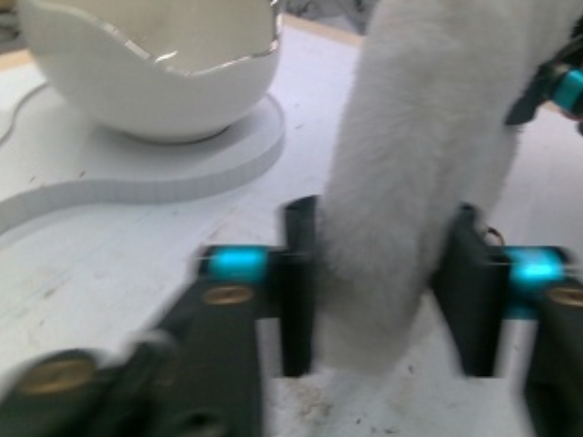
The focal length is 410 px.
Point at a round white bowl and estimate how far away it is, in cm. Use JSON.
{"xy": [161, 67], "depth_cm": 19.3}
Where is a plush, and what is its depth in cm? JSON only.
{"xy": [455, 52], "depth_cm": 8.9}
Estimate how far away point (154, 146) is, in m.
0.246
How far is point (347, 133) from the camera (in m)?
0.097
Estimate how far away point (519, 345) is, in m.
0.192
